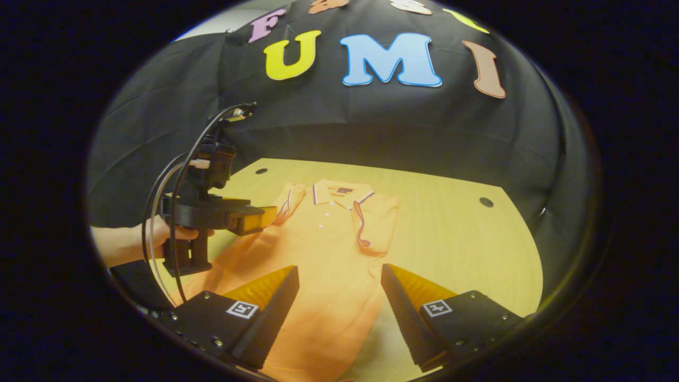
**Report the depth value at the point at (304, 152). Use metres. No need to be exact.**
0.72m.

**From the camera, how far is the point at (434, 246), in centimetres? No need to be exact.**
29cm.

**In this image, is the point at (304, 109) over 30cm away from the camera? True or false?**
True.

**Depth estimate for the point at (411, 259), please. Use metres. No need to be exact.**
0.27m.

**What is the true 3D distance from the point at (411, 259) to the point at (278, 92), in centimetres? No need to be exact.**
85cm.

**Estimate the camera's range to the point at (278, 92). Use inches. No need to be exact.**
24in.

